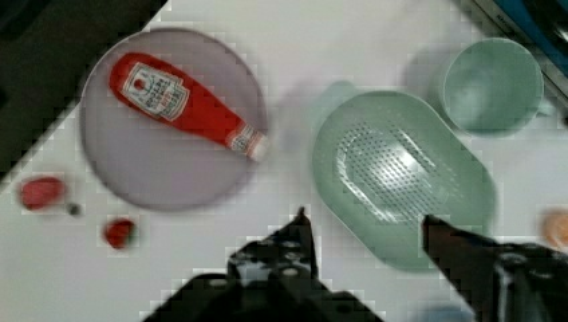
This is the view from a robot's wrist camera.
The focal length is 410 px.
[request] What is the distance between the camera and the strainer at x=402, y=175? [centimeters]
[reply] 53.7
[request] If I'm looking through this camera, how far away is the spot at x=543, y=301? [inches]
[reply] 3.7
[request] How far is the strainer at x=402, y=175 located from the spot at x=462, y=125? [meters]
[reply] 0.113
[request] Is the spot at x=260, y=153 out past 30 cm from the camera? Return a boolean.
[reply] true
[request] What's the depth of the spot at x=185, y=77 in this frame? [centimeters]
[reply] 53.9
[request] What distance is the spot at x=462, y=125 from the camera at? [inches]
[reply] 22.1
